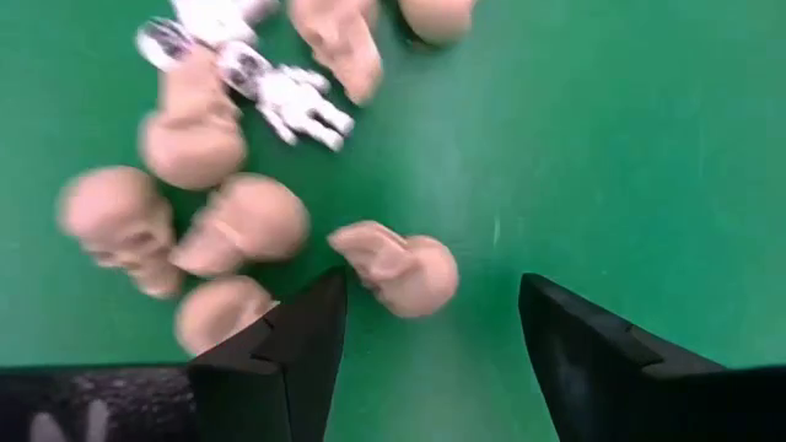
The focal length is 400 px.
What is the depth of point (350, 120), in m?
0.096
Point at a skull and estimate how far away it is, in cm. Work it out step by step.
Position in the image: (116, 213)
Endpoints: (80, 176), (181, 280)
Size in the image = √((181 - 80)² + (280 - 176)²) = 145 px
Actual size ≈ 3.2 cm
Depth = focal length · actual size / size in the image = 400 · 3.2 / 145 = 8.8 cm
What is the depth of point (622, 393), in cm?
6.3
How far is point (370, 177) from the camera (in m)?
0.103
